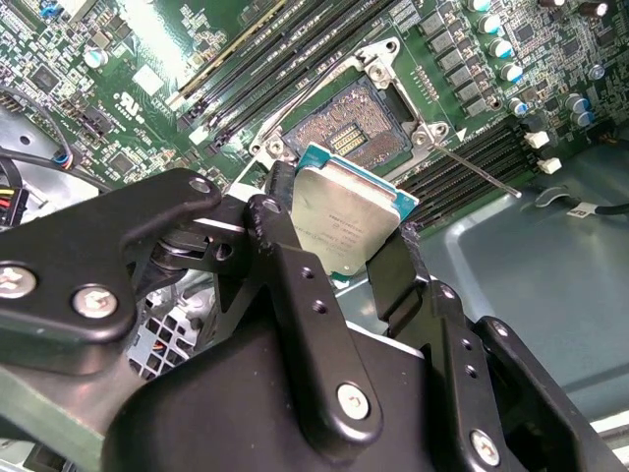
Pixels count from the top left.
**How far back from the lens is the point at (26, 133), in cm? Return JSON.**
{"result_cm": 24.3}

**What's the depth of the point at (415, 24) in this frame, in cm? Return JSON.**
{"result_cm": 19.5}

**I need to know: is the point at (569, 305) nearer the camera than the point at (591, 385) is? Return JSON.**
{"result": false}

**How far away from the viewer does the point at (218, 446) sit, in cm? Return JSON.**
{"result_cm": 5.4}

**What's the distance to the point at (488, 265) from the camera position, in cm? Return JSON.**
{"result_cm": 22.6}

**How far is the point at (404, 79) from me, looking through this camera, in cm? Return JSON.**
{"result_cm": 21.0}

